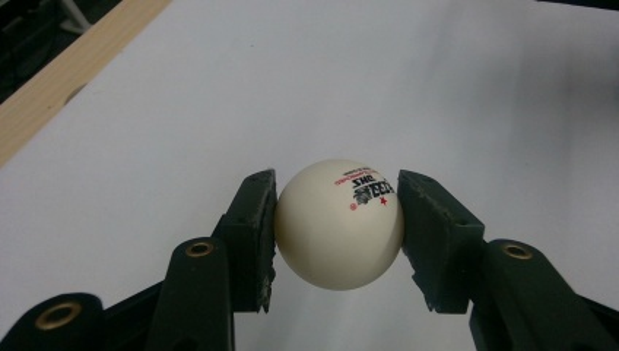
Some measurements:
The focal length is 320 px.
Tell me which of the white ball at pixel <339, 223> and the spot at pixel <419, 138> sits nearer to the lens.
the white ball at pixel <339, 223>

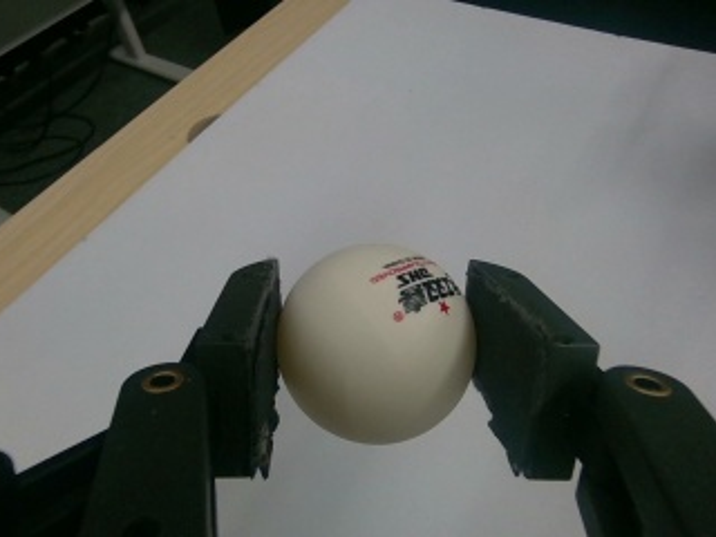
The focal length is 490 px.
Tell me which of the spot at pixel <437, 482> and the white ping-pong ball at pixel <377, 341> sits nearer to the lens.
the white ping-pong ball at pixel <377, 341>

